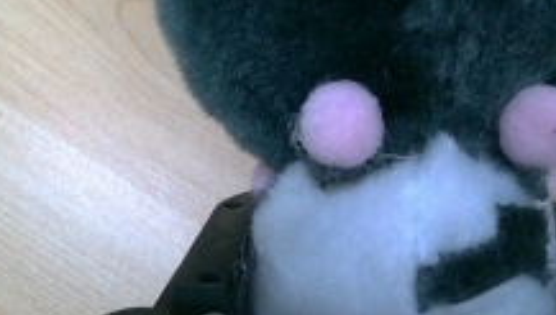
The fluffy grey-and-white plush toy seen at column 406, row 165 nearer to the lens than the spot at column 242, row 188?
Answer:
yep
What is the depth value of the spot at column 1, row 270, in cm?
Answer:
Around 19.4 cm.
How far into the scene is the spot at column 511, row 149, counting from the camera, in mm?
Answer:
It's about 62 mm away.
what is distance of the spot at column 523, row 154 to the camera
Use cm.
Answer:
Estimated at 6.1 cm.
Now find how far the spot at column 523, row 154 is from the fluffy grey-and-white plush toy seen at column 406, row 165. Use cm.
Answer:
1.4 cm
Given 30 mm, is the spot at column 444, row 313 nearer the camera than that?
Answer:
nope
